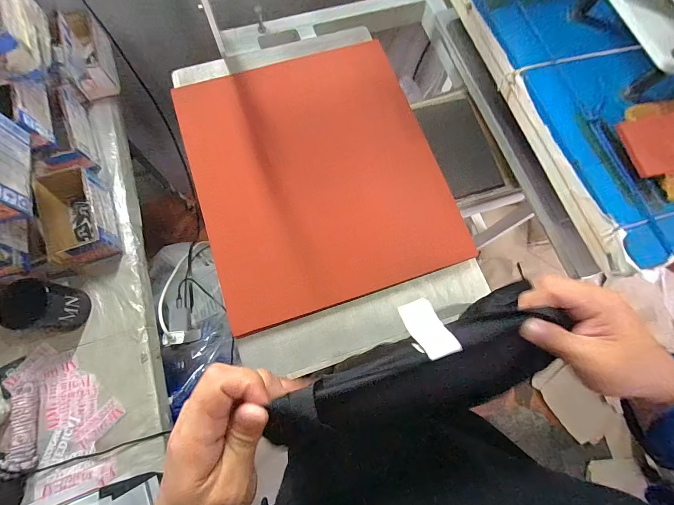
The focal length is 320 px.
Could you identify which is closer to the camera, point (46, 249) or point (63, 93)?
point (46, 249)

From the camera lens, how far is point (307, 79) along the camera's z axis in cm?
60.6

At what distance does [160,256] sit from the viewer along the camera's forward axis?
837 millimetres

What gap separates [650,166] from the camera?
413mm

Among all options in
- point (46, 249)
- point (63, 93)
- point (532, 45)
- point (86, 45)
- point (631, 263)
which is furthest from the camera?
point (86, 45)

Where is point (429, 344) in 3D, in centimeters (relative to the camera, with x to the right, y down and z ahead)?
(6.6, 6.6, 23.0)

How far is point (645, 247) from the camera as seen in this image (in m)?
0.403

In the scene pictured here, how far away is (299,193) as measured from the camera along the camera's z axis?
0.526 meters

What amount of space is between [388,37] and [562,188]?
3.062 ft

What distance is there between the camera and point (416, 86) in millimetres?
1236

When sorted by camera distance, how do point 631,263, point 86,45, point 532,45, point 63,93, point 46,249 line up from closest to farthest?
point 631,263
point 532,45
point 46,249
point 63,93
point 86,45

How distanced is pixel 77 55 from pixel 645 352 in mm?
1049

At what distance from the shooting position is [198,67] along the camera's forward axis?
23.91 inches

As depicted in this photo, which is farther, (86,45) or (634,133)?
(86,45)

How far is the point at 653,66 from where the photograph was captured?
413 mm

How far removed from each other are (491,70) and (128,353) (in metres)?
0.787

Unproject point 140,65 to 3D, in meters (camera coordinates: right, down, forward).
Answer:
(-0.505, -0.480, 0.814)

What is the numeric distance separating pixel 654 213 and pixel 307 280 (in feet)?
1.514

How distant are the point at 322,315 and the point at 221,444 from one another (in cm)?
29.8

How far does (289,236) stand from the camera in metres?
0.503

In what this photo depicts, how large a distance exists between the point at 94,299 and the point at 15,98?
364mm

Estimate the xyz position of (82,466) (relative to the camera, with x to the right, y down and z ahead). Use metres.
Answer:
(-0.424, 0.356, 0.529)

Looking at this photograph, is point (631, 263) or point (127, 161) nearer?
point (631, 263)
